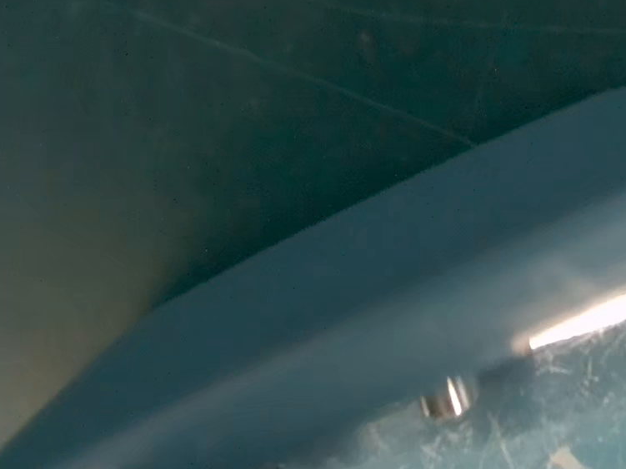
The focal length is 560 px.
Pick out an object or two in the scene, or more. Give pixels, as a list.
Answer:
- storage box [540,199]

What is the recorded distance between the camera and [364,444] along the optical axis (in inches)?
4.43

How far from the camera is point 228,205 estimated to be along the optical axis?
0.316 ft

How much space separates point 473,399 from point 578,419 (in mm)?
22

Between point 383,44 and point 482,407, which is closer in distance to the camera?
point 383,44

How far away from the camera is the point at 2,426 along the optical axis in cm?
11.8

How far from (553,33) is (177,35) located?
0.182 feet

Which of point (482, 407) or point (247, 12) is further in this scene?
point (482, 407)

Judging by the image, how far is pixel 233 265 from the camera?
0.328 ft

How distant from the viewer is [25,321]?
10.9cm

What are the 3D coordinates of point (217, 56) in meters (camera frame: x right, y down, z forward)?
(-0.013, -0.025, 0.087)

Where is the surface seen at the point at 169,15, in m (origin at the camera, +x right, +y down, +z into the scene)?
(-0.019, -0.029, 0.086)

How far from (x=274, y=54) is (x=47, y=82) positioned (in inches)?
1.26

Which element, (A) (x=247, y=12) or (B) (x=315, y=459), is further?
(B) (x=315, y=459)

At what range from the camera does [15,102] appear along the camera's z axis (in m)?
0.09

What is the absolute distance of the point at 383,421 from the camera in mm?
110

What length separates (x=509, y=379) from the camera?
4.07 inches

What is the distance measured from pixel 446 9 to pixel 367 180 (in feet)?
0.09
